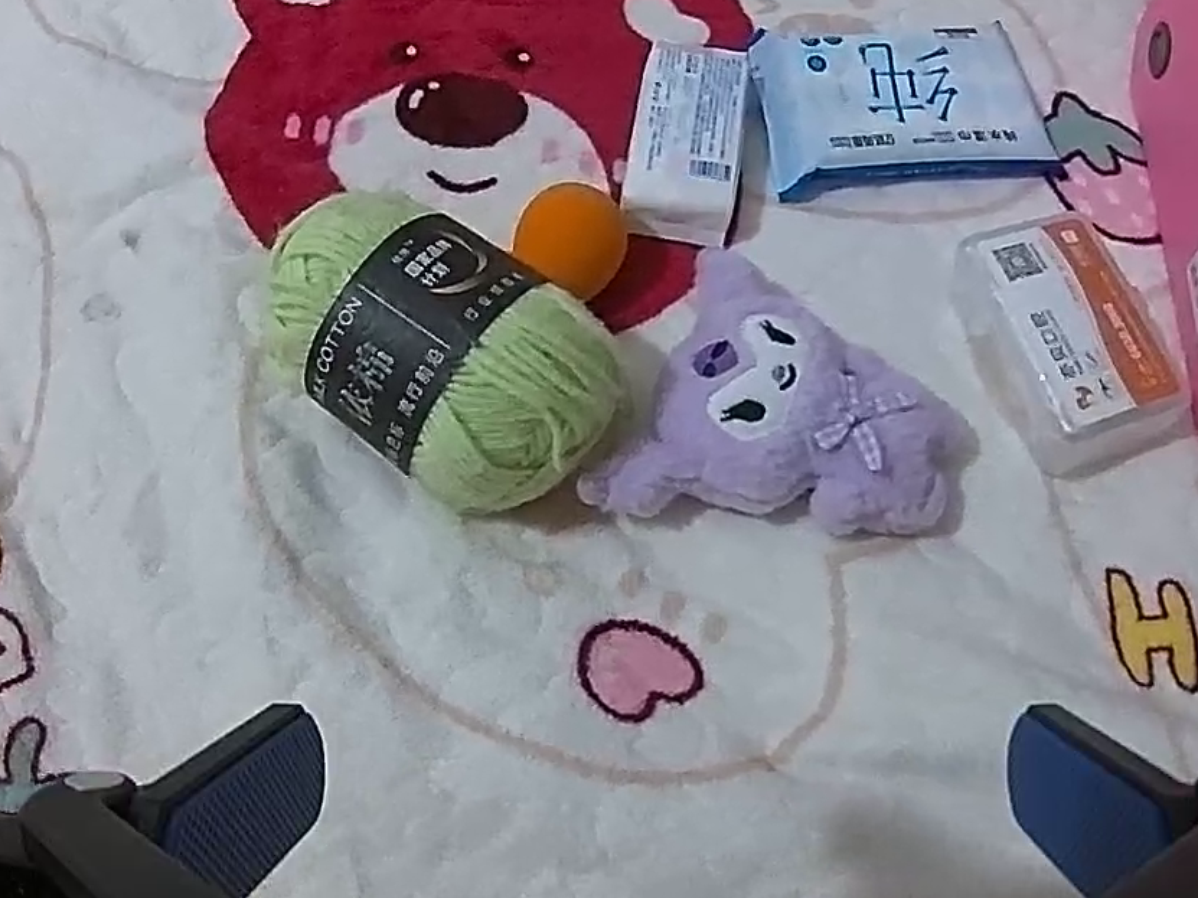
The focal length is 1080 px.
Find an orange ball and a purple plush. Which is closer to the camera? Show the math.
Orange ball: at (573, 228), depth ≈ 37.0 cm
Purple plush: at (766, 411), depth ≈ 33.3 cm
Compare the depths: 33.3 < 37.0
Answer: purple plush
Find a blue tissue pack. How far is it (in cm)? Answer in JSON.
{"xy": [933, 104], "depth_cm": 41.5}
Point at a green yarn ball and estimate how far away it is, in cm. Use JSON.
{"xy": [534, 398], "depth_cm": 30.2}
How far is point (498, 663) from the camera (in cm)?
32.1
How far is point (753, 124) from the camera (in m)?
0.429
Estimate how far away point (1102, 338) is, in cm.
35.6
